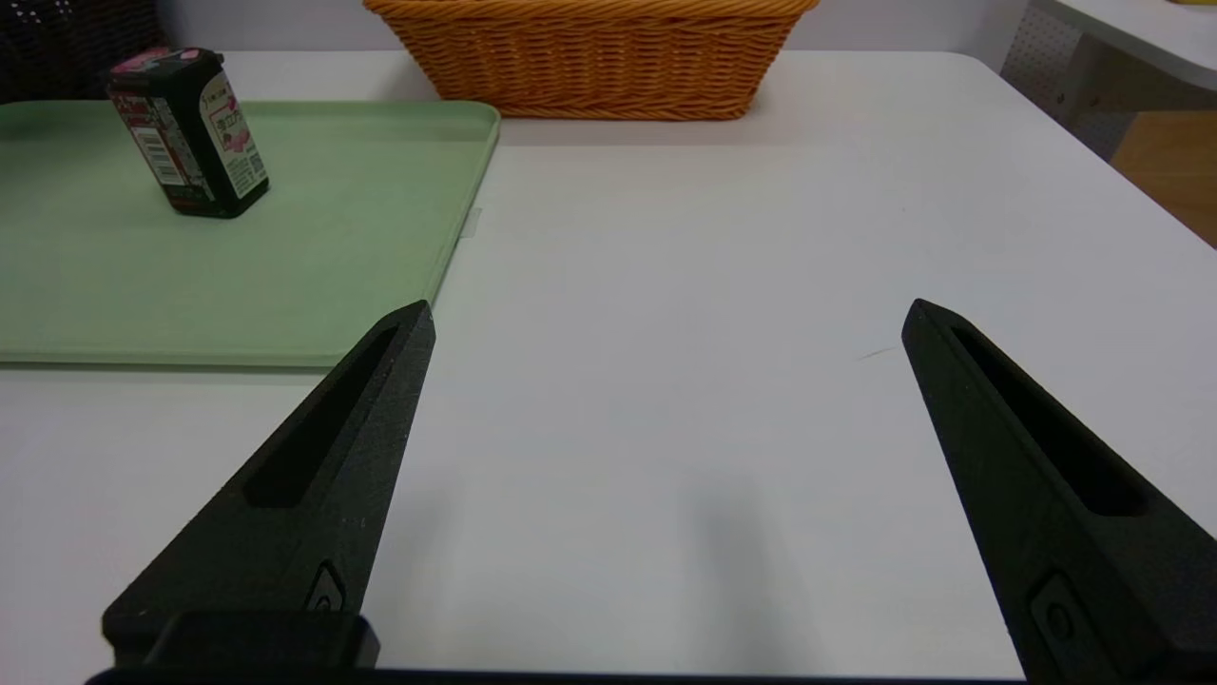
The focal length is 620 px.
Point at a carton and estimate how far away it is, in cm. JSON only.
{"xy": [189, 133], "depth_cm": 31.4}
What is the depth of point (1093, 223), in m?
0.350
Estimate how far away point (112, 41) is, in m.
0.487
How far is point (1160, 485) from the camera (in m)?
0.218
